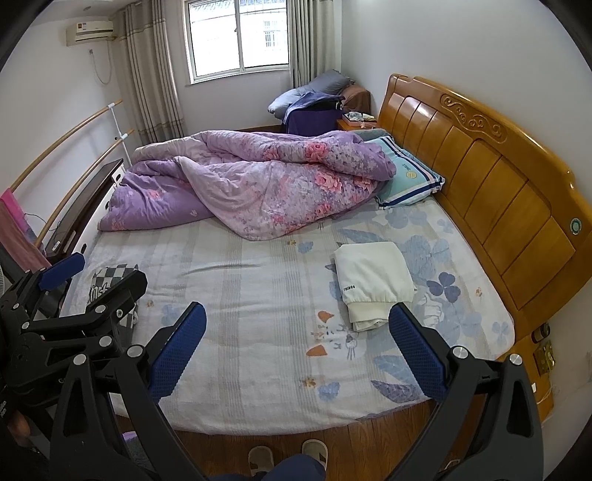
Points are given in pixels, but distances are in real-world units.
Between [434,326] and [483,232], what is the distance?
0.473 metres

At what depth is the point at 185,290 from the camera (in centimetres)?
76.1

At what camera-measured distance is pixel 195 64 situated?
2.163m

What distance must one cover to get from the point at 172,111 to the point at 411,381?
3.544 meters

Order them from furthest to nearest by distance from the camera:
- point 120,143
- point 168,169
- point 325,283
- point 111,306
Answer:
point 120,143, point 168,169, point 325,283, point 111,306

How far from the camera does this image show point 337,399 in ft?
1.670

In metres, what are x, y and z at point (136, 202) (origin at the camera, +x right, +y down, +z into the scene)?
(-0.852, -0.206, 0.995)

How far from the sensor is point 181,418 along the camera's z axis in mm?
451

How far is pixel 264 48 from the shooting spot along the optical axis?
86.38 inches

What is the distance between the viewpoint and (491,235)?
2.227 ft

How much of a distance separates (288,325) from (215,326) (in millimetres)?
236

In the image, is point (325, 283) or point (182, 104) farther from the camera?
point (182, 104)

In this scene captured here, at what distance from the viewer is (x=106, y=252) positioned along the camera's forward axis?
87.2 centimetres

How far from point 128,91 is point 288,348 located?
3578 mm

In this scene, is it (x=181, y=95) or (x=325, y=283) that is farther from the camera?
(x=181, y=95)

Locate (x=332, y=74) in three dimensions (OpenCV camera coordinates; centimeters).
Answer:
(43.5, -196.0, 214.1)

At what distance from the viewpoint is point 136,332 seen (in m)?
0.628

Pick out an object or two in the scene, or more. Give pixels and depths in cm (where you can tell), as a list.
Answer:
- wooden floor (351, 444)
- folded cream sweatshirt (371, 279): 70.4 cm
- headboard (500, 174)
